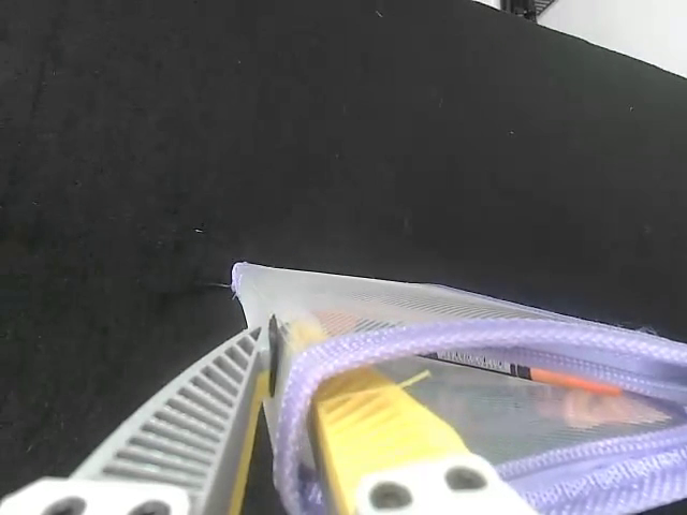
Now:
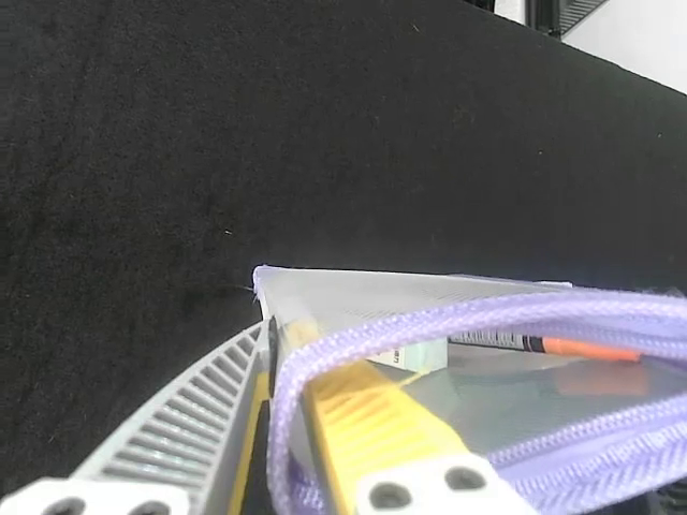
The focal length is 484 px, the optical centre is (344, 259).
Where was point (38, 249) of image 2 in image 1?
[4, 259]
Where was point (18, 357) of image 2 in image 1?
out of view
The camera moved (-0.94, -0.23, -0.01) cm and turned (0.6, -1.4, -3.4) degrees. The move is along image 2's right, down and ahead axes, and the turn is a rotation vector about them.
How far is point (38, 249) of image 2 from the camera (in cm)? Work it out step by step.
Same point in image 1: (4, 259)
Lens distortion: small
Without the rotation = (4, 259) rotated by (-0.6, 1.4, 3.4) degrees = (22, 245)
Shift in x = 22 − 38 = -16 px
Pixels from centre = 22 − 344 = -322 px
Depth = (focal length × move right − pixels from centre × move ahead) / shift = (484 × (-0.94) − (-322) × (-0.01)) / (-16) = (-454.96 − 3.22) / (-16) = -458.18 / (-16) = 28.6 cm
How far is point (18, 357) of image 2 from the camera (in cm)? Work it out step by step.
Same point in image 1: out of view, so can't triangulate
Depth ≈ 26.5 cm
